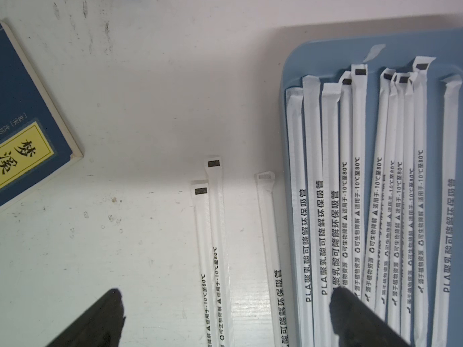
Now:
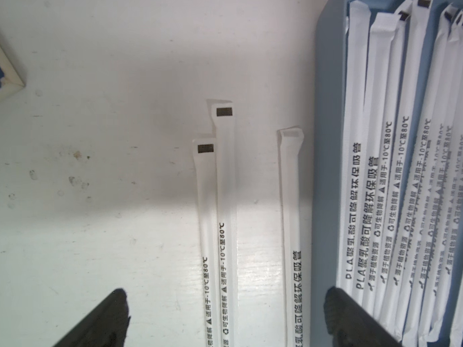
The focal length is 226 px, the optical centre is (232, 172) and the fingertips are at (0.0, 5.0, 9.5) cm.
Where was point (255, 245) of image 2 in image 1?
[244, 265]
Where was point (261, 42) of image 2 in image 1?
[238, 112]
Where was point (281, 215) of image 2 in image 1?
[262, 241]
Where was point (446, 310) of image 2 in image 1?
[427, 328]
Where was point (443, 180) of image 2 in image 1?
[401, 207]
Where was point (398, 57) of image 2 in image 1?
[347, 112]
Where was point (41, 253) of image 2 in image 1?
[89, 270]
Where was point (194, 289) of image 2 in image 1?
[196, 301]
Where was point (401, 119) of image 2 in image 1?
[354, 159]
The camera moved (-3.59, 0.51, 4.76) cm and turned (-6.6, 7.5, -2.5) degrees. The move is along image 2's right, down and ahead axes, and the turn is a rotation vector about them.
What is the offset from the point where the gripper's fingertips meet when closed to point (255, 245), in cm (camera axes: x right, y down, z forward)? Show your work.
Same point in image 1: (244, 265)
Lens distortion: small
Without the rotation = (244, 265) rotated by (6.6, -7.5, 2.5) degrees = (211, 236)
Parallax in x = 211 - 255 = -44 px
Pixels from centre = 211 - 232 = -21 px
Depth = (focal length · move right - pixels from centre · move ahead) / parallax = (226 · (-3.59) - (-21) · 4.76) / (-44) = (-811.34 - (-99.96)) / (-44) = -711.38 / (-44) = 16.2 cm
Right of the camera ≈ 1.7 cm
Down from the camera ≈ 4.9 cm
From the fingertips = (right, down, depth) - fingertips = (1.7, 4.9, 16.2) - (0.0, 5.0, 9.5) = (1.7, -0.1, 6.7) cm
Between the fingers? no
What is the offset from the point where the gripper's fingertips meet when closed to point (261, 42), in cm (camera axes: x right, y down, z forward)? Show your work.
Same point in image 1: (238, 112)
Lens distortion: small
Without the rotation = (238, 112) rotated by (6.6, -7.5, 2.5) degrees = (211, 82)
Parallax in x = 211 - 261 = -50 px
Pixels from centre = 211 - 232 = -21 px
Depth = (focal length · move right - pixels from centre · move ahead) / parallax = (226 · (-3.59) - (-21) · 4.76) / (-50) = (-811.34 - (-99.96)) / (-50) = -711.38 / (-50) = 14.2 cm
Right of the camera ≈ 1.8 cm
Down from the camera ≈ -7.7 cm
From the fingertips = (right, down, depth) - fingertips = (1.8, -7.7, 14.2) - (0.0, 5.0, 9.5) = (1.8, -12.7, 4.7) cm
Between the fingers? no
